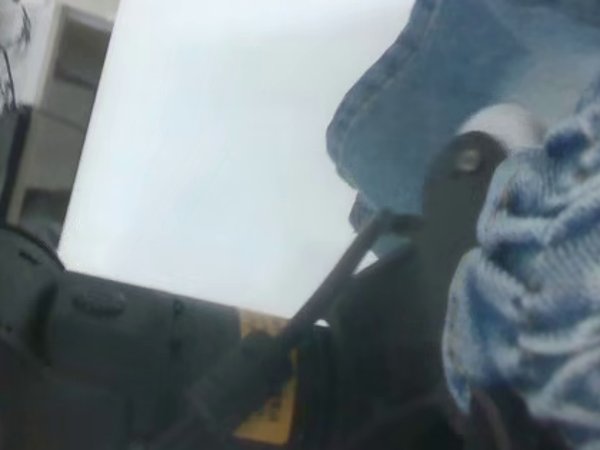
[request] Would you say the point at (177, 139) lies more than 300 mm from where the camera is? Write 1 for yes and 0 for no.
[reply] 1
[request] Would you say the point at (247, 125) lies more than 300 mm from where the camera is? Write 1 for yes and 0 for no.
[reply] 1
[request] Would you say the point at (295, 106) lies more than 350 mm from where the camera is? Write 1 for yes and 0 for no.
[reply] 1
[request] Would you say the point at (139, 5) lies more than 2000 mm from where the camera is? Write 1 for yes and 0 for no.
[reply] 0
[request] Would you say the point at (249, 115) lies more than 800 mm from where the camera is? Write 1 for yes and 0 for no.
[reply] 0
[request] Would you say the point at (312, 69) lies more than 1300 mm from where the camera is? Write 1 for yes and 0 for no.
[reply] 0
